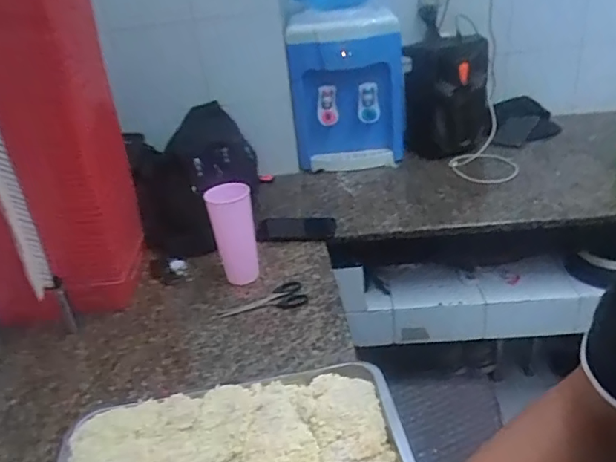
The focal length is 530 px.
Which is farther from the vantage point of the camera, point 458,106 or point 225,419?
point 458,106

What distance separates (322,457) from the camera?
1.851 ft

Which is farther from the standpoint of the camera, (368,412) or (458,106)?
(458,106)

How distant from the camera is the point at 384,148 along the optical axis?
1330mm

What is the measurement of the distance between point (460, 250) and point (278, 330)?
486 millimetres

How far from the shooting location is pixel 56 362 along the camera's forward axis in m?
0.822

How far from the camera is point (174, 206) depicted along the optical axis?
3.460 feet

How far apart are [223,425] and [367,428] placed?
0.542 ft

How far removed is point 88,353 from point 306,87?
2.363 ft

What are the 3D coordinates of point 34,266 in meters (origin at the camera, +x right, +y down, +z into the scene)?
(-0.432, 0.056, 0.840)

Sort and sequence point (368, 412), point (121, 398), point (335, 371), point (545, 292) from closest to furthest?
1. point (368, 412)
2. point (335, 371)
3. point (121, 398)
4. point (545, 292)

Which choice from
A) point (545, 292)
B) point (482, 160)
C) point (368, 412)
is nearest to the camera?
point (368, 412)

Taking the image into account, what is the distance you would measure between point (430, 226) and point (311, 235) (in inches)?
9.37

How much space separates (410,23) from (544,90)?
419 mm

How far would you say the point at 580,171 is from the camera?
1.172m

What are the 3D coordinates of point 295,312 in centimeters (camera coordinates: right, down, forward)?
(-2.1, 13.3, 86.6)

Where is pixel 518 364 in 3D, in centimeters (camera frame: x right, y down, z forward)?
(67.3, 42.6, 170.0)

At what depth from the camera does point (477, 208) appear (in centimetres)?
110.8

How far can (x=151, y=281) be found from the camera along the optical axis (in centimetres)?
98.7

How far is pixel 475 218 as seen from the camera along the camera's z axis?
1.061m

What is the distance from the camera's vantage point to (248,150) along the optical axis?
1138mm

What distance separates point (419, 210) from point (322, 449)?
0.665m
